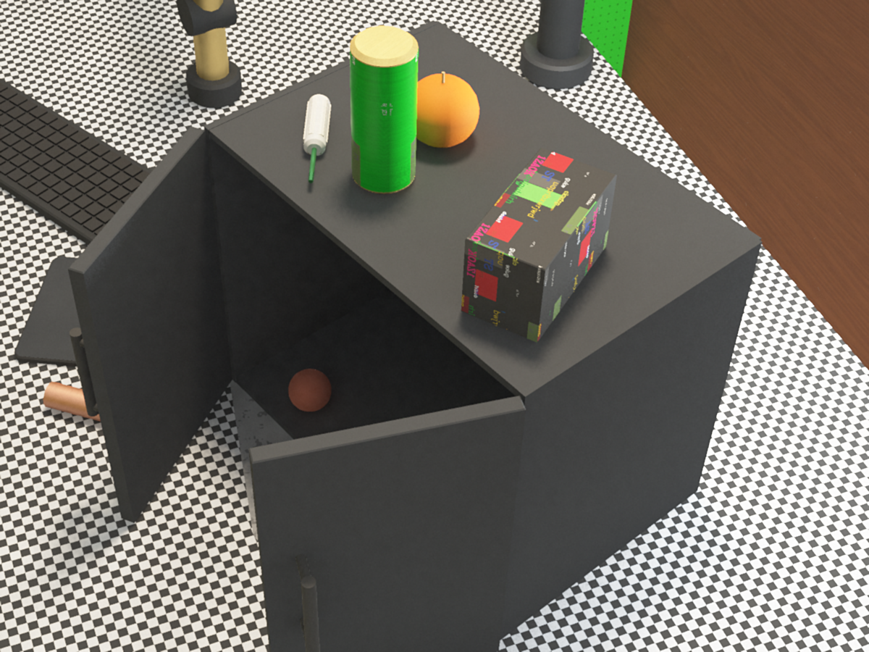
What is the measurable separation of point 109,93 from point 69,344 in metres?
0.449

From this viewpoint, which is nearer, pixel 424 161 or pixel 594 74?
pixel 424 161

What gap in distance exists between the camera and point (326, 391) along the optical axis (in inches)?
55.28

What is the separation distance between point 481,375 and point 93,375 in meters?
0.435

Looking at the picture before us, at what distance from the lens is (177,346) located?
51.39 inches

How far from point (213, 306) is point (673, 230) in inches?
18.07

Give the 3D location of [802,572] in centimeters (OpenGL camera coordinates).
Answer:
(34.1, -22.9, -131.3)

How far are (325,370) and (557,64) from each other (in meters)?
0.582

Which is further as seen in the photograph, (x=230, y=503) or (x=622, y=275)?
(x=230, y=503)

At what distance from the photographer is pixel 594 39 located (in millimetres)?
2931

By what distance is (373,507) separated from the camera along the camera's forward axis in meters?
1.044

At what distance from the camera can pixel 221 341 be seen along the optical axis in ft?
4.594

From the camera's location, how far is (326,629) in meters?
1.142

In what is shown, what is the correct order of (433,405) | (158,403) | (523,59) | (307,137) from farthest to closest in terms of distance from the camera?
1. (523,59)
2. (433,405)
3. (158,403)
4. (307,137)

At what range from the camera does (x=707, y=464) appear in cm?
140.0

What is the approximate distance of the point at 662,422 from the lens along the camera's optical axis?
1.220 m

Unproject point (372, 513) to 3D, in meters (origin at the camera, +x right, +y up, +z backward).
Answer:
(-0.046, -0.139, -1.049)
